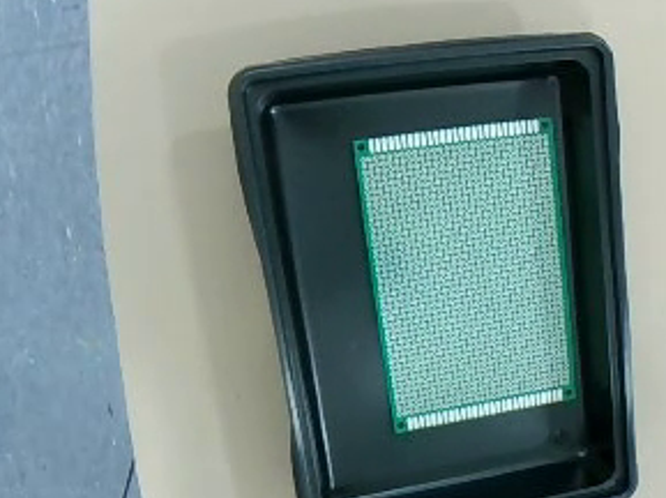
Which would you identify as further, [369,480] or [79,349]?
[79,349]

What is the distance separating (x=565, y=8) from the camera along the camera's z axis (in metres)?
0.320

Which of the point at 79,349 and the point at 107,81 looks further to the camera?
the point at 79,349

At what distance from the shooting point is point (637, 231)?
0.335m

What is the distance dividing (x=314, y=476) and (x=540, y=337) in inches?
4.29

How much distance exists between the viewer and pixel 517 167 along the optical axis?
0.323m

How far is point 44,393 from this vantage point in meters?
1.196

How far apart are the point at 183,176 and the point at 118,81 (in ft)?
0.146

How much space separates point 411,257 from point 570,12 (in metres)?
0.119

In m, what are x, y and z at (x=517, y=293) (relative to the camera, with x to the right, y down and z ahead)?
(0.074, 0.018, 0.330)

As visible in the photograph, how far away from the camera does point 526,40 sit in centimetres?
28.8

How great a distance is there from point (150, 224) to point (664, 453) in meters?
0.247

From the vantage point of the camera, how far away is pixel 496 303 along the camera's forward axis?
1.081 feet

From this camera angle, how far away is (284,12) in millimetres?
309

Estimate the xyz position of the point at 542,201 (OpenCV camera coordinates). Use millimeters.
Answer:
(83, -20, 326)

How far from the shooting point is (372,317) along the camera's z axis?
32.5cm

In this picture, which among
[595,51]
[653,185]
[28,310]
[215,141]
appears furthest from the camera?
[28,310]
